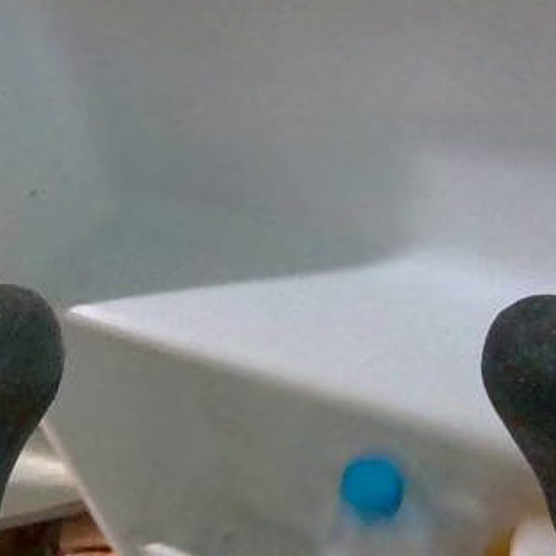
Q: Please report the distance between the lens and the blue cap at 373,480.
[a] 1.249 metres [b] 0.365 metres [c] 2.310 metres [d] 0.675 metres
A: b
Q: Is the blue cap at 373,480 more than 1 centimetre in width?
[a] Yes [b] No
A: a
